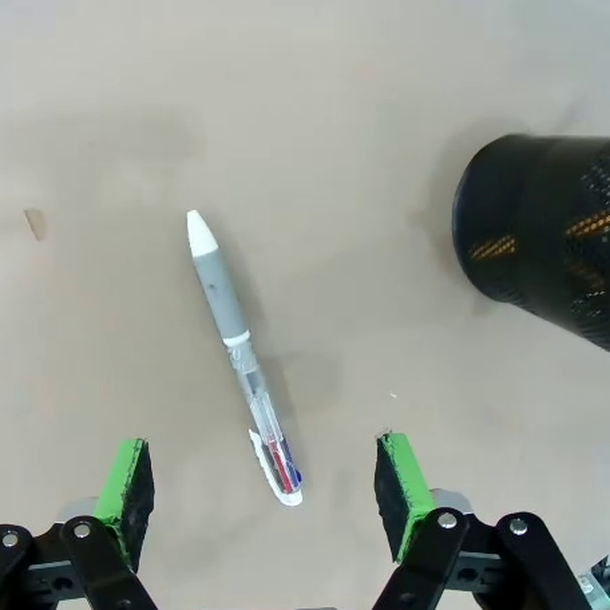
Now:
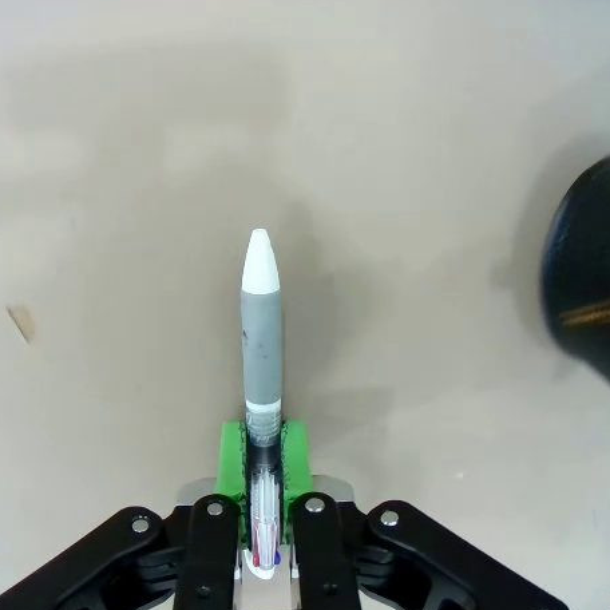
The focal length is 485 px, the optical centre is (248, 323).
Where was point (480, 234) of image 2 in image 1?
[399, 186]
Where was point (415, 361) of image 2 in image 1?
[347, 285]
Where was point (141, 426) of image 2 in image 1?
[120, 325]
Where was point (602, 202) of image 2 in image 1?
[495, 164]
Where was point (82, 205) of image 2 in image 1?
[102, 133]
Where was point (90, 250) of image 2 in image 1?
[102, 169]
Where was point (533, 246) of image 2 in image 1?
[442, 201]
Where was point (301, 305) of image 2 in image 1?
[259, 227]
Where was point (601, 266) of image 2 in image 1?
[493, 206]
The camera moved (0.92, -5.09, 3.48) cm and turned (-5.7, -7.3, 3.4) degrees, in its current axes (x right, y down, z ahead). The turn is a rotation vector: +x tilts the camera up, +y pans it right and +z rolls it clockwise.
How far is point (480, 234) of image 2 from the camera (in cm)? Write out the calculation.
In image 1: (399, 186)
Lens distortion: too large to triangulate
Depth by eye ≈ 13.7 cm
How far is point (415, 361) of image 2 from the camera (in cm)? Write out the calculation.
In image 1: (347, 285)
Lens distortion: too large to triangulate
Depth by eye ≈ 15.4 cm
